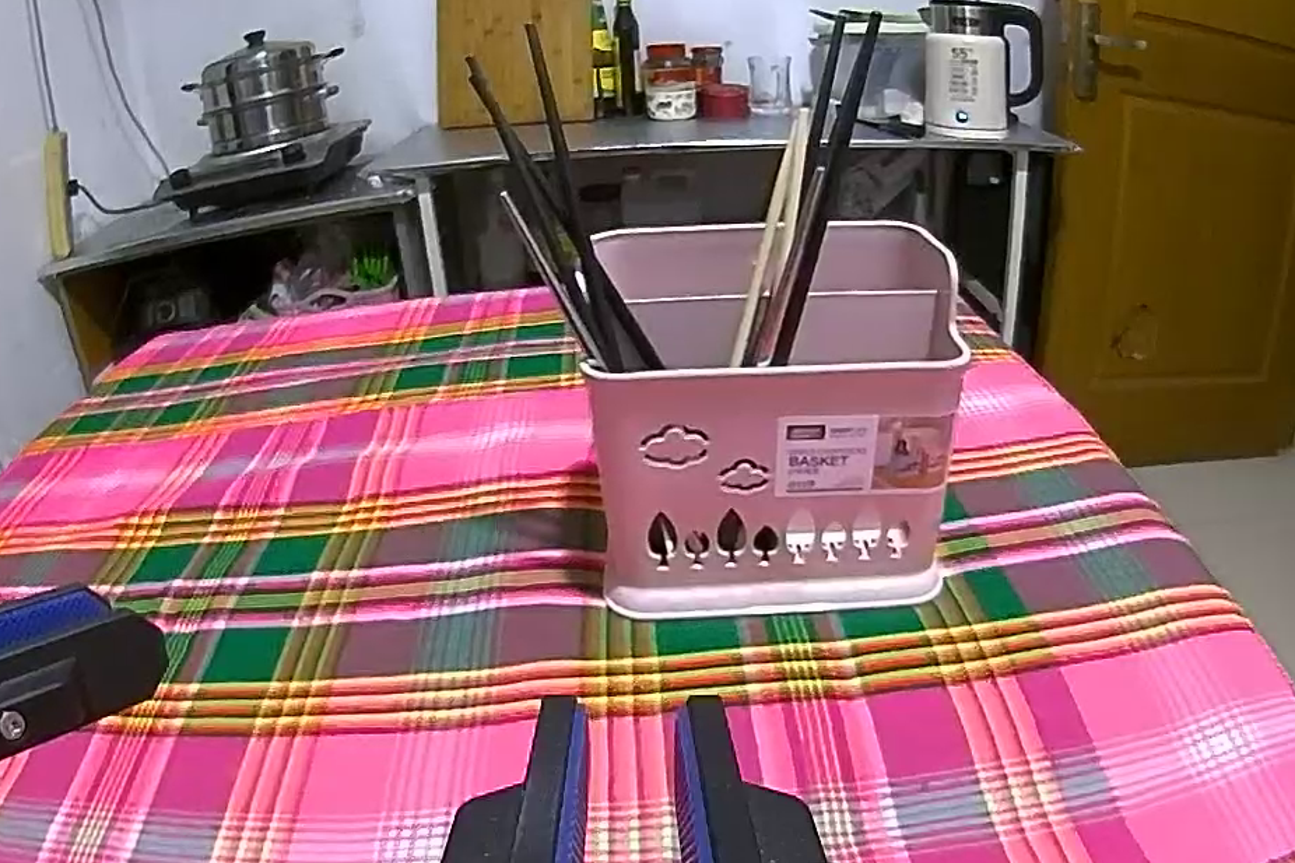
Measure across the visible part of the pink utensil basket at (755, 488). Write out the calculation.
Physical span ≈ 14.0 cm
Edge pixels: (593, 425), (957, 410)
Span in the image = √((957 - 593)² + (425 - 410)²) = 364 px
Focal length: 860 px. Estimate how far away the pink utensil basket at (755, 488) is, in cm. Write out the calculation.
Distance from the camera = focal length × physical span / span in the image = 860 × 14.0 / 364 = 33.1 cm
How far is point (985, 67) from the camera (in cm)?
117.5
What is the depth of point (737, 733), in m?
0.304
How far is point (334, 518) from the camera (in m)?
0.450
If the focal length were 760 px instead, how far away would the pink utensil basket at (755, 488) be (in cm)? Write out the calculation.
Distance from the camera = focal length × physical span / span in the image = 760 × 14.0 / 364 = 29.2 cm
